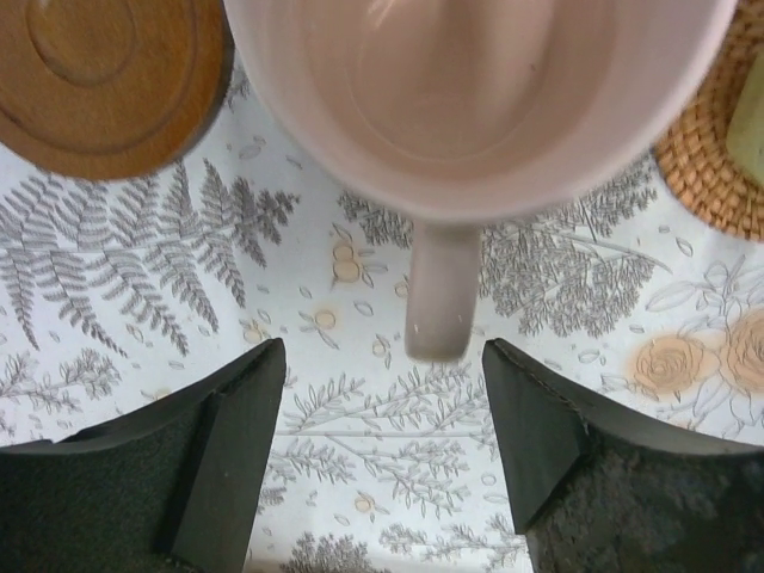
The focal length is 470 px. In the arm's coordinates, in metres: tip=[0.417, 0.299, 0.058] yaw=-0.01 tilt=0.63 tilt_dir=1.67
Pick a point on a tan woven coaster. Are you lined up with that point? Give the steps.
Tan woven coaster: at (698, 170)
Where the gripper would land if lowered vertically: (394, 307)
Error right in the image ~ 0.111 m
Error up in the image ~ 0.056 m
Image right, in the arm's axes = (cos(yaw), sin(yaw)) = (cos(-0.01), sin(-0.01)) = (1.000, -0.010)
Image up, in the arm's axes = (-sin(yaw), cos(yaw)) = (0.010, 1.000)
Move = error right * image right + error up * image up = 0.111 * (1.000, -0.010) + 0.056 * (0.010, 1.000) = (0.112, 0.055) m
Goal = tip + move = (0.417, 0.299) + (0.112, 0.055) = (0.529, 0.354) m
Length of the move = sqrt(0.112**2 + 0.055**2) = 0.125 m
Lined up (within 0.02 m)? 0.125 >= 0.02, so no
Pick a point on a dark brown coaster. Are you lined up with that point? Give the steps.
Dark brown coaster: at (110, 82)
Where the gripper would land if lowered vertically: (394, 307)
Error right in the image ~ -0.106 m
Error up in the image ~ 0.088 m
Image right, in the arm's axes = (cos(yaw), sin(yaw)) = (cos(-0.01), sin(-0.01)) = (1.000, -0.010)
Image up, in the arm's axes = (-sin(yaw), cos(yaw)) = (0.010, 1.000)
Move = error right * image right + error up * image up = -0.106 * (1.000, -0.010) + 0.088 * (0.010, 1.000) = (-0.105, 0.089) m
Goal = tip + move = (0.417, 0.299) + (-0.105, 0.089) = (0.312, 0.388) m
Length of the move = sqrt((-0.105)**2 + 0.089**2) = 0.138 m
Lined up (within 0.02 m)? 0.138 >= 0.02, so no
